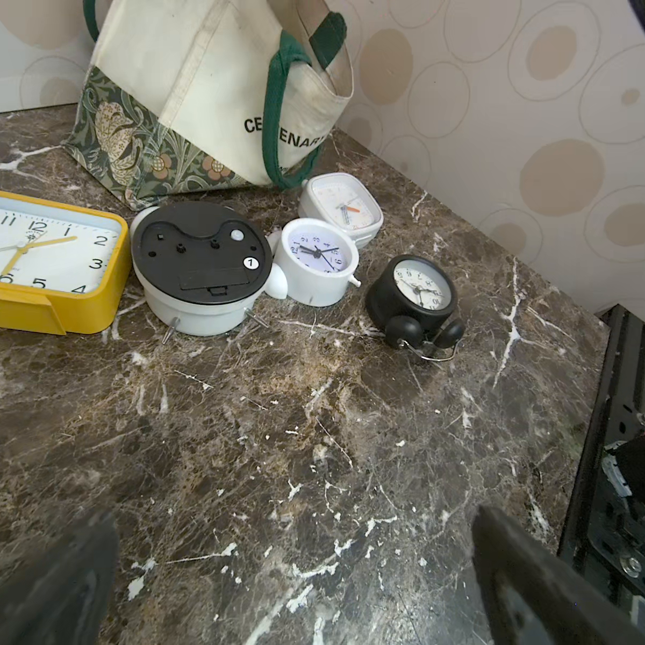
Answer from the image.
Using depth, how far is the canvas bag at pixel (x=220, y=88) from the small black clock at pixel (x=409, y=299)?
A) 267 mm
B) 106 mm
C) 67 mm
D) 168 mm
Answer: A) 267 mm
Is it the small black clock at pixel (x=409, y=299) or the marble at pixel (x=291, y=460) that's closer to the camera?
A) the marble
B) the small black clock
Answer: A) the marble
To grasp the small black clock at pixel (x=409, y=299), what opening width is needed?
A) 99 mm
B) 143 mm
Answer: A) 99 mm
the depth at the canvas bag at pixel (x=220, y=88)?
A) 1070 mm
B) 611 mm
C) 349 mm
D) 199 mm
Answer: C) 349 mm
